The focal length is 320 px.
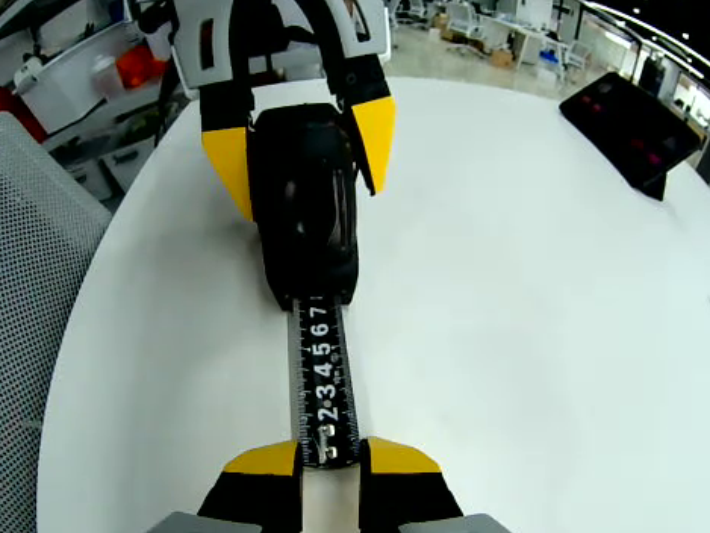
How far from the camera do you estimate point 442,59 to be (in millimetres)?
2871

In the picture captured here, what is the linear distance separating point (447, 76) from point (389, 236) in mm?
2902

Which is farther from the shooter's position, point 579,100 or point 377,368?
point 579,100

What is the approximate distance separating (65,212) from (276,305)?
0.216 meters

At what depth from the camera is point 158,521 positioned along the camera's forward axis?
91 mm

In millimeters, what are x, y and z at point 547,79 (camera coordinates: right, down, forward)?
(2330, -2252, 2851)

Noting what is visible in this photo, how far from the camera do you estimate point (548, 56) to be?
9.814 ft

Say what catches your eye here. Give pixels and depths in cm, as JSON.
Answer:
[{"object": "blade", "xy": [321, 380], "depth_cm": 12.9}, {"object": "tape measure", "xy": [306, 208], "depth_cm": 12.8}]

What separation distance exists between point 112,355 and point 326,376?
0.133m

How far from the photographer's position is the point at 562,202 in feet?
0.788

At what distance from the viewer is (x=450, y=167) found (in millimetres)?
265

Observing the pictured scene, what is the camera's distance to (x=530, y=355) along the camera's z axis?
151 mm

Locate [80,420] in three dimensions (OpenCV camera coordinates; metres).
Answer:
(-0.154, 0.086, 0.116)

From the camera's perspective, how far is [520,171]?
0.267 meters

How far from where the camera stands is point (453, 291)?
0.179 m

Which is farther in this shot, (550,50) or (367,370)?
(550,50)

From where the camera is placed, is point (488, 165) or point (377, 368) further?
point (488, 165)

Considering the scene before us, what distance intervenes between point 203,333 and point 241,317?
0.024 metres
